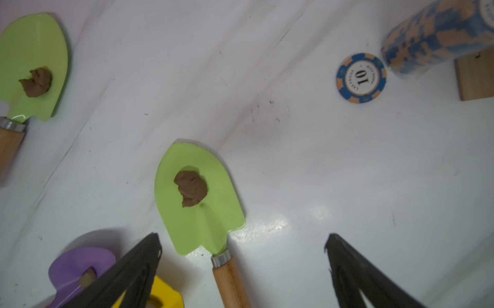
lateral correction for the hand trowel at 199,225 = Left.
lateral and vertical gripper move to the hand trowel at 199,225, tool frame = Left: 4.1 cm and down: 5.0 cm.
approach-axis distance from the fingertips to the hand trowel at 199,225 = 5.6 cm.
